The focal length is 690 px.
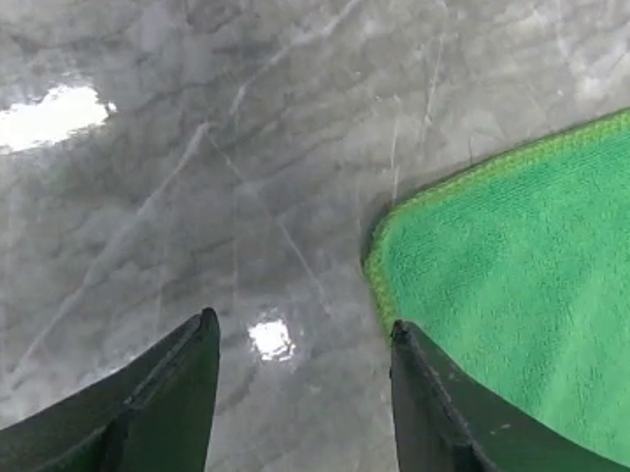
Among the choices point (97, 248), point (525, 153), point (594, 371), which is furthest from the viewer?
point (594, 371)

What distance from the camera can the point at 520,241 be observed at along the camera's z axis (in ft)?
0.728

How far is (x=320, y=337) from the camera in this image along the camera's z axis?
214 mm

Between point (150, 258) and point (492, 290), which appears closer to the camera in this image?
point (150, 258)

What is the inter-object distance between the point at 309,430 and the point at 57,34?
0.452ft

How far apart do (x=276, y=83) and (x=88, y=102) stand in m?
0.051

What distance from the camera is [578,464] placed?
0.073 m

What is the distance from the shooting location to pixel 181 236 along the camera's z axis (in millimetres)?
198

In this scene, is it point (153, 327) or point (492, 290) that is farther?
point (492, 290)

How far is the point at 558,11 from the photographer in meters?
0.209

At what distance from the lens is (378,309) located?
216mm

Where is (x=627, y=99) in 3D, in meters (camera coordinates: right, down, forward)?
(0.102, -0.045, 0.221)

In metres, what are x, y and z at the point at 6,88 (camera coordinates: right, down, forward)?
(-0.080, -0.038, 0.180)

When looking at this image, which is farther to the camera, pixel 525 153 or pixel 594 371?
pixel 594 371

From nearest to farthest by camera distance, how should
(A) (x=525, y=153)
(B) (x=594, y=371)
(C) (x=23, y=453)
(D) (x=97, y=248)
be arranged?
(C) (x=23, y=453)
(D) (x=97, y=248)
(A) (x=525, y=153)
(B) (x=594, y=371)

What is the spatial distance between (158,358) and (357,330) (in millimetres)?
109

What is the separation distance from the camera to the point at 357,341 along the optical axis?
0.216 metres

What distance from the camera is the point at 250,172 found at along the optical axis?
19.9 centimetres

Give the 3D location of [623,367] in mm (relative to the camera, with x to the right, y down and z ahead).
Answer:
(110, 47, 241)

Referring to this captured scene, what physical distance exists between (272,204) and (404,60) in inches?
2.25

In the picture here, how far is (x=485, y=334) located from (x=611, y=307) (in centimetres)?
4.8

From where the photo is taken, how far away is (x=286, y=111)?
19.7 centimetres

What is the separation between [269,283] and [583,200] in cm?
10.6
